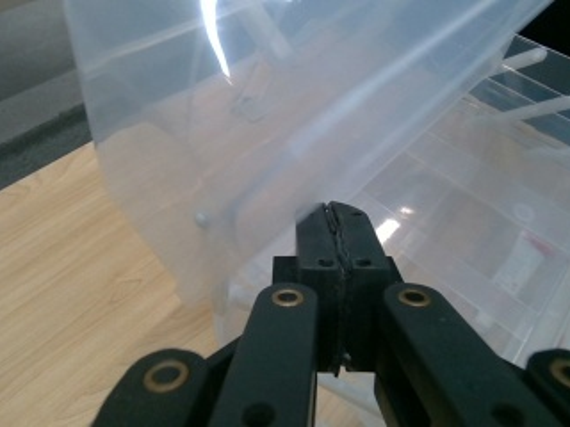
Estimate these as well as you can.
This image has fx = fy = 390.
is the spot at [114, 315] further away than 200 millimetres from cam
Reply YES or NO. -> YES
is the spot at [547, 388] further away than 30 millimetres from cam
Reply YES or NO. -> YES
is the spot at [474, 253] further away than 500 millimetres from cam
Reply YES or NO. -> NO
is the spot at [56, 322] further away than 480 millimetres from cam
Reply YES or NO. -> NO
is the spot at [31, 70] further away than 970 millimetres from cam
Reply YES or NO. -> YES
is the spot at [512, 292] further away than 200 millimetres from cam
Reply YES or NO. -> YES
